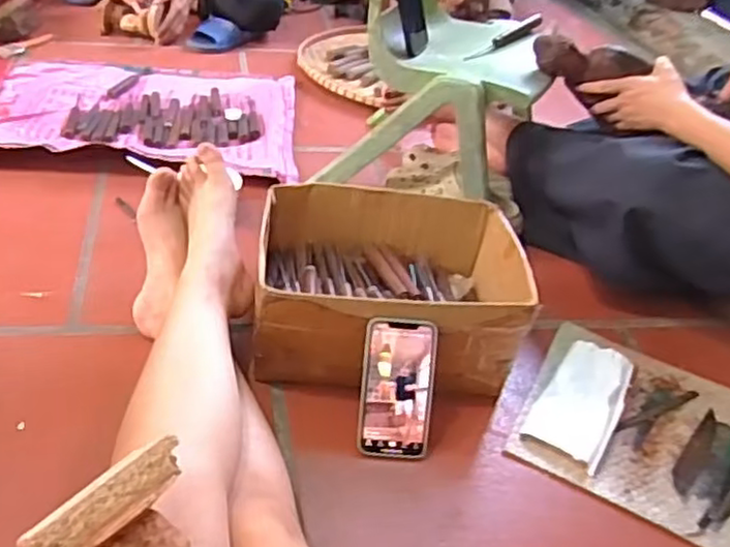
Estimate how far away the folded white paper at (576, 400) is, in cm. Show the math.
Edge pixels: (611, 347), (556, 451)
Real size across the view ≈ 14.7 cm
Size in the image = √((611 − 556)² + (451 − 347)²) = 118 px
Focal length ≈ 700 px
Distance = focal length × real size ÷ size in the image = 700 × 14.7 ÷ 118 = 87.2 cm
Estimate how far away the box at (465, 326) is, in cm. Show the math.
Edge pixels: (254, 289), (537, 289)
Real size across the view ≈ 37.3 cm
Size in the image = 537 − 254 = 283 px
Distance = focal length × real size ÷ size in the image = 700 × 37.3 ÷ 283 = 92.3 cm
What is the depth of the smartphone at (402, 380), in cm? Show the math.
Edge pixels: (403, 320), (390, 458)
Real size across the view ≈ 15.8 cm
Size in the image = √((403 − 390)² + (458 − 320)²) = 139 px
Distance = focal length × real size ÷ size in the image = 700 × 15.8 ÷ 139 = 79.6 cm
